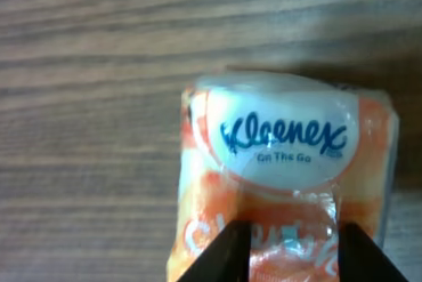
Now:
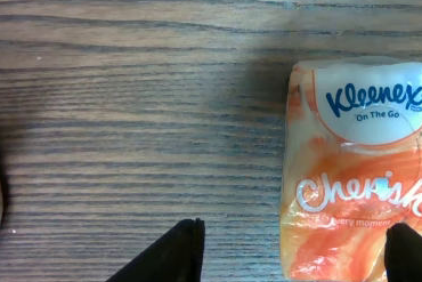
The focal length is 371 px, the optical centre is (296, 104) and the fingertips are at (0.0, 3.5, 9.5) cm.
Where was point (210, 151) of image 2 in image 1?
[137, 192]
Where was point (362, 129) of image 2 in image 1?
[263, 171]
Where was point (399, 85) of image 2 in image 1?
[316, 121]
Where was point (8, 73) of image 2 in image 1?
out of view
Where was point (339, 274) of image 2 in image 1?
out of view
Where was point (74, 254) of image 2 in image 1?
out of view
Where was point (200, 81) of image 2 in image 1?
[113, 118]
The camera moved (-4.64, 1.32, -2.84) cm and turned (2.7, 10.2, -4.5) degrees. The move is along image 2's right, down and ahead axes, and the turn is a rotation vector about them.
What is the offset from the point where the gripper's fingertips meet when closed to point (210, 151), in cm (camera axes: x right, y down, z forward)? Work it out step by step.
In image 1: (137, 192)
Lens distortion: small
Without the rotation = (137, 192) rotated by (-2.7, -10.2, 4.5) degrees = (40, 204)
Disparity in x = 40 - 210 = -170 px
Pixels from centre = 40 - 296 = -256 px
Depth = (focal length * move right - pixels from centre * move ahead) / disparity = (371 * (-4.64) - (-256) * (-2.84)) / (-170) = (-1721.44 - 727.04) / (-170) = -2448.48 / (-170) = 14.4 cm
Right of the camera = (x - centre x) * depth / focal length = (210 - 296) * 14.4 / 371 = -3.3 cm
Down from the camera = (y - centre y) * depth / focal length = (151 - 104) * 14.4 / 371 = 1.8 cm
From the fingertips = (right, down, depth) - fingertips = (-3.3, 1.8, 14.4) - (0.0, 3.5, 9.5) = (-3.3, -1.7, 4.9) cm
Between the fingers? no
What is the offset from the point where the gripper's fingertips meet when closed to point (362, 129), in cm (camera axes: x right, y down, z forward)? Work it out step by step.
In image 1: (263, 171)
Lens distortion: small
Without the rotation = (263, 171) rotated by (-2.7, -10.2, 4.5) degrees = (188, 186)
Disparity in x = 188 - 362 = -174 px
Pixels from centre = 188 - 296 = -108 px
Depth = (focal length * move right - pixels from centre * move ahead) / disparity = (371 * (-4.64) - (-108) * (-2.84)) / (-174) = (-1721.44 - 306.72) / (-174) = -2028.16 / (-174) = 11.7 cm
Right of the camera = (x - centre x) * depth / focal length = (362 - 296) * 11.7 / 371 = 2.1 cm
Down from the camera = (y - centre y) * depth / focal length = (129 - 104) * 11.7 / 371 = 0.8 cm
From the fingertips = (right, down, depth) - fingertips = (2.1, 0.8, 11.7) - (0.0, 3.5, 9.5) = (2.1, -2.7, 2.2) cm
Between the fingers? no
